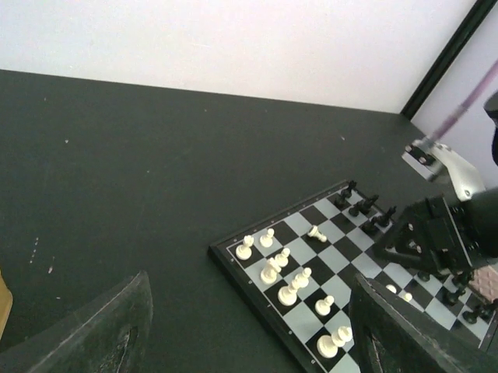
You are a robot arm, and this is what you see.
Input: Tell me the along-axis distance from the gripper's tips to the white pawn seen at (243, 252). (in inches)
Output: approximately 8.1 inches
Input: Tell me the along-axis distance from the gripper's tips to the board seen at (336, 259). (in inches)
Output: approximately 9.2 inches
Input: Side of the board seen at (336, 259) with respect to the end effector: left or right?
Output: right
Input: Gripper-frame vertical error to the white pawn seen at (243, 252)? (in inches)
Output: 5.5 inches down
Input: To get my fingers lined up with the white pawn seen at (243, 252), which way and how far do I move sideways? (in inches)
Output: 0.5 inches to the left
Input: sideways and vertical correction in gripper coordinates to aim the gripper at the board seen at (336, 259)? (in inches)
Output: 4.1 inches to the right; 6.8 inches down
